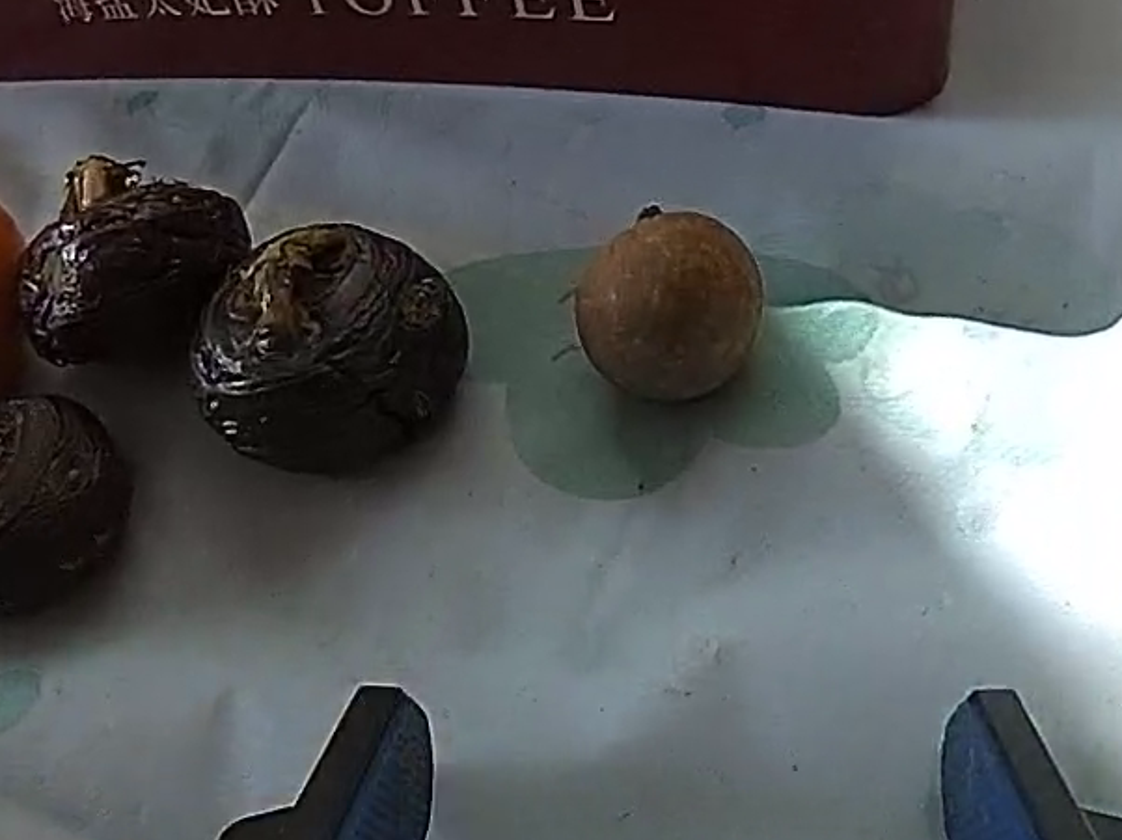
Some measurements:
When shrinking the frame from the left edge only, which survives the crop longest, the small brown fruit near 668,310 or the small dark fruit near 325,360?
the small brown fruit
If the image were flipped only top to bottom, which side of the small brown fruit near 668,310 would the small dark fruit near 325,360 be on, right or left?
left
